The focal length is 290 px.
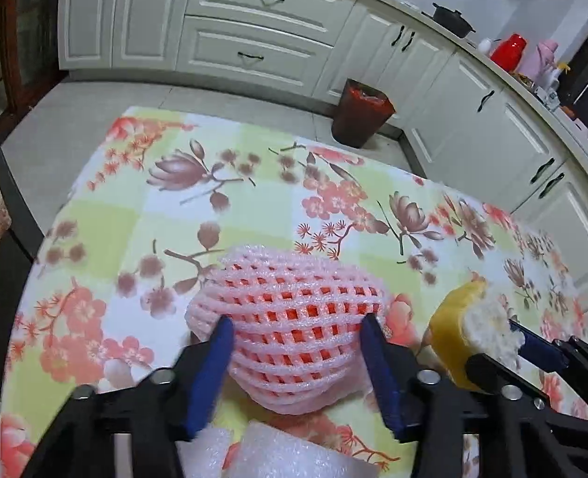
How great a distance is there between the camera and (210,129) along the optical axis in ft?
0.835

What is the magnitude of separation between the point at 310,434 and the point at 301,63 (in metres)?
1.472

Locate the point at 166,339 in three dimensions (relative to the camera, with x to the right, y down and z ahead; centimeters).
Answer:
(-7.3, 5.6, 14.6)

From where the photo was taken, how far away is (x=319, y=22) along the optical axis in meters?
1.055

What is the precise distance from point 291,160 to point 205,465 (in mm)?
245

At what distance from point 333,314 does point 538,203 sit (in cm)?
101.2

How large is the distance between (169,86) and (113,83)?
34.1cm

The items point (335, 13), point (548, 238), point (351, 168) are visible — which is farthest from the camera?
point (335, 13)

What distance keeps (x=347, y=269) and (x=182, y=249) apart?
11.0cm

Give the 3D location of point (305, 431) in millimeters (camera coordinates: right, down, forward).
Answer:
(6, 110, 139)

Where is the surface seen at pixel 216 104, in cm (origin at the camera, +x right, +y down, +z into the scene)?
(-39.1, -67.8, 130.6)

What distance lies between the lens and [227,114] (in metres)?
1.284

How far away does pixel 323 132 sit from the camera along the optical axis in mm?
1449

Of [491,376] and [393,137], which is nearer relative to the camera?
[491,376]

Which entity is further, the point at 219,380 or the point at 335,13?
the point at 335,13

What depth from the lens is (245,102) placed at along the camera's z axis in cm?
138.7

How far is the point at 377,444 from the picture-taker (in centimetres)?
14.3

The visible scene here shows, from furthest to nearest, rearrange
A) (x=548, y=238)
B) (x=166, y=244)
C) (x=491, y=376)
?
(x=548, y=238) → (x=166, y=244) → (x=491, y=376)

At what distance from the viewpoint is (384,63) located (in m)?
1.221

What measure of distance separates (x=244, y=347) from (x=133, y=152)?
0.193 metres

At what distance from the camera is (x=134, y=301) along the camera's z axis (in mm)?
151

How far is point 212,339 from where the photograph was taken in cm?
9.4

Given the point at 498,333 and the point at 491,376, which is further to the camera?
the point at 498,333
